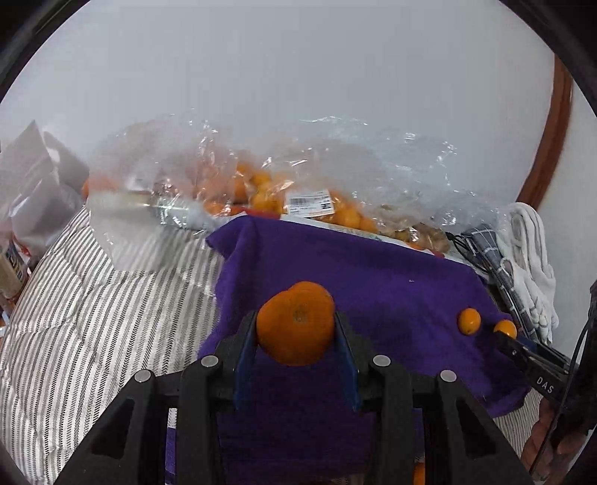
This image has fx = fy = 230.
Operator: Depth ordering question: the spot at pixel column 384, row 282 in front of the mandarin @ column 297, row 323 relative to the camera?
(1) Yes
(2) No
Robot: 2
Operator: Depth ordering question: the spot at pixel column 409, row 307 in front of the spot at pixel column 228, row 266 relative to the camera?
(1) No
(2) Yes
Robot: 1
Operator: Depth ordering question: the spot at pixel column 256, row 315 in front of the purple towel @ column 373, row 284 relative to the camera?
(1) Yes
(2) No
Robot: 1
